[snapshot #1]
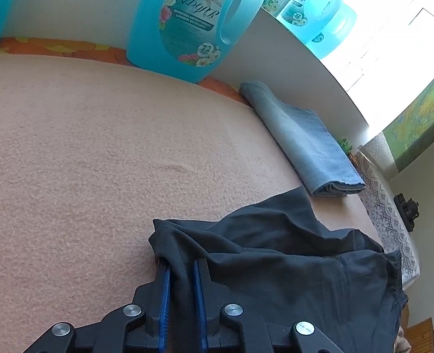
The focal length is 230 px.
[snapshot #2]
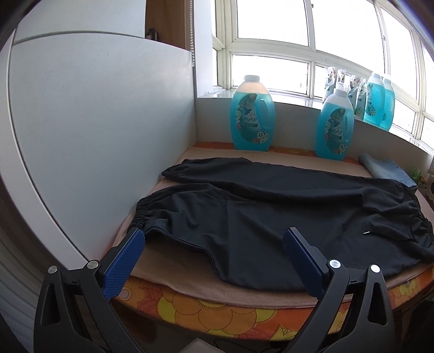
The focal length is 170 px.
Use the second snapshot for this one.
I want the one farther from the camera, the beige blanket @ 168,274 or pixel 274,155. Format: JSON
{"value": "pixel 274,155"}
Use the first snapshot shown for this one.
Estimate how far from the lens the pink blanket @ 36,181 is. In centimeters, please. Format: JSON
{"value_cm": 11.1}
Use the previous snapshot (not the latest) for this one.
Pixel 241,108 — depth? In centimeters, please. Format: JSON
{"value_cm": 38.5}
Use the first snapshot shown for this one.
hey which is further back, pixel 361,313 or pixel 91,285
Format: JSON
{"value": "pixel 361,313"}
